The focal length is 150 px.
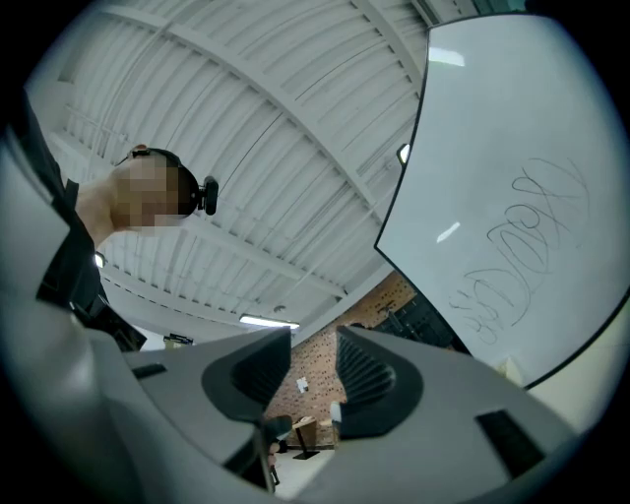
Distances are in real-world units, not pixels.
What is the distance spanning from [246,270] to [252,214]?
89.1 cm

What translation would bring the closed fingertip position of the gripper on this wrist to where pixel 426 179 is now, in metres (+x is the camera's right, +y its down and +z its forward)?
(0.455, -0.332, 0.357)

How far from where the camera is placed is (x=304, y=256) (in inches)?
91.63

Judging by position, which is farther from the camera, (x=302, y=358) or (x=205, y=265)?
(x=302, y=358)

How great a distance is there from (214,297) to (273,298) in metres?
1.062

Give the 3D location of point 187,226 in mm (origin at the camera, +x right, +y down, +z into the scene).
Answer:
(-1357, -261, 1331)

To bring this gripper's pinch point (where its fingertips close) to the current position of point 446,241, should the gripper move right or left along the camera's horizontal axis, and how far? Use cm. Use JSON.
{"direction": "right", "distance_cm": 48.5}

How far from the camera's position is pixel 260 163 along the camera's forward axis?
138.9 centimetres

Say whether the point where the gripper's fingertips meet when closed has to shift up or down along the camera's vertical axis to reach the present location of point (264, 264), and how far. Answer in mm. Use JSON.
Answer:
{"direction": "down", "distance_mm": 131}

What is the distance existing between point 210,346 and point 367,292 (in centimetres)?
305.7

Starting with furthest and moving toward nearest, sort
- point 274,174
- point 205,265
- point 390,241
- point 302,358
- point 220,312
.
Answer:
point 302,358
point 220,312
point 205,265
point 274,174
point 390,241

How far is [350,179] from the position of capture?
1.643m

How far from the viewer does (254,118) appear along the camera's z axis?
1.100 metres

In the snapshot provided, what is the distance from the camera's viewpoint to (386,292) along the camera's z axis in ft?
8.258

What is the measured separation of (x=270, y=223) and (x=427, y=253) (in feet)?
5.545

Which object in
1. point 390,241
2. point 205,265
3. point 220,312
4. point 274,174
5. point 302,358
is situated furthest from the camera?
point 302,358

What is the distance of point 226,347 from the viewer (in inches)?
2.55

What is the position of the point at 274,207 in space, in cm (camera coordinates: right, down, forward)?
(-45.6, -52.4, 171.7)

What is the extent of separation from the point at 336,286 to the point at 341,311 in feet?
1.822

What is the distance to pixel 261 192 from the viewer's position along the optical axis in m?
1.573

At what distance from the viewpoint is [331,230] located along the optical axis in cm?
218.8

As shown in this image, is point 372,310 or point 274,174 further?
point 372,310

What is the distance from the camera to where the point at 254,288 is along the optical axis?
2.385m

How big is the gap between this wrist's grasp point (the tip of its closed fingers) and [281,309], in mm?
2415

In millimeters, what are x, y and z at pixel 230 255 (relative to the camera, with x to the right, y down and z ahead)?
(-1115, 64, 1892)

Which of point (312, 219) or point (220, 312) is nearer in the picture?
point (312, 219)

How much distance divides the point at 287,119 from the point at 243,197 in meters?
0.956
